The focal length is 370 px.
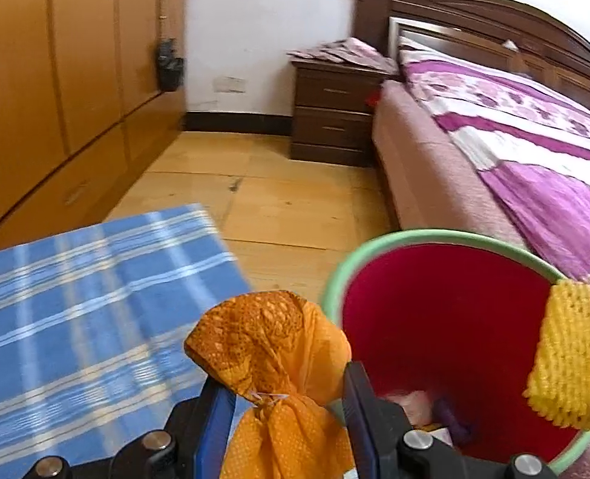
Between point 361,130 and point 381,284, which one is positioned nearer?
point 381,284

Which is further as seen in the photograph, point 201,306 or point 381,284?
point 381,284

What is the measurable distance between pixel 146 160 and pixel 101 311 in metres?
1.543

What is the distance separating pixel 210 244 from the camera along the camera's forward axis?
1.144 ft

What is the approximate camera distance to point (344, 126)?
5.773 feet

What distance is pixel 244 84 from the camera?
6.557 ft

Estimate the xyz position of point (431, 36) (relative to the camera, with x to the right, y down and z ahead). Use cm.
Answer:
(70.7, -107.8, 165.0)

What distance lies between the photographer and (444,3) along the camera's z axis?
5.224 ft

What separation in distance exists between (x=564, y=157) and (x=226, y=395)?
1.330 meters

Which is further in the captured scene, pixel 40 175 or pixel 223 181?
pixel 223 181

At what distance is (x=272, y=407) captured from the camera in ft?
0.315

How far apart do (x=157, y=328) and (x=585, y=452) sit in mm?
471

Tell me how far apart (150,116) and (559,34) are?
7.696 ft

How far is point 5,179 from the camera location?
71.3cm

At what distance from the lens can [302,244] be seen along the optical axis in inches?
51.78

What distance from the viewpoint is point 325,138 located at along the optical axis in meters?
1.804

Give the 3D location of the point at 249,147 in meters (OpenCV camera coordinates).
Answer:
(-0.249, -0.504, 1.987)

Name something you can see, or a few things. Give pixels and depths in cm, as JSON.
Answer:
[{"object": "orange wrapper", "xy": [276, 389], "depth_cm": 9.8}]
